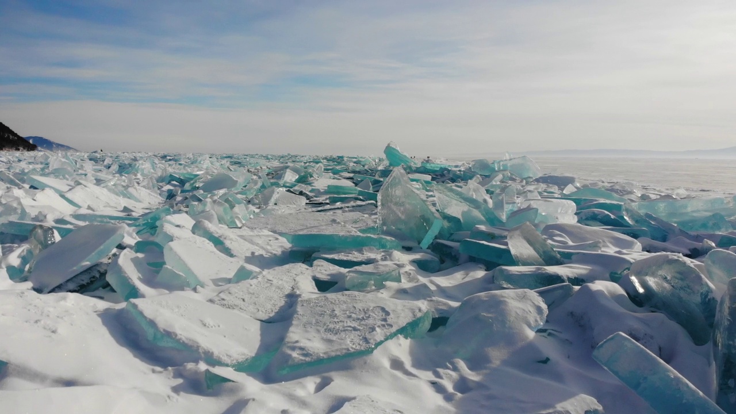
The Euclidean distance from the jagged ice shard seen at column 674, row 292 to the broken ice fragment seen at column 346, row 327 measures 203cm.
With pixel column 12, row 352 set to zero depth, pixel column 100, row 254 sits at 148cm.
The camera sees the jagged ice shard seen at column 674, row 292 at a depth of 322cm.
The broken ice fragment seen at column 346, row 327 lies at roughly 297cm from the camera.
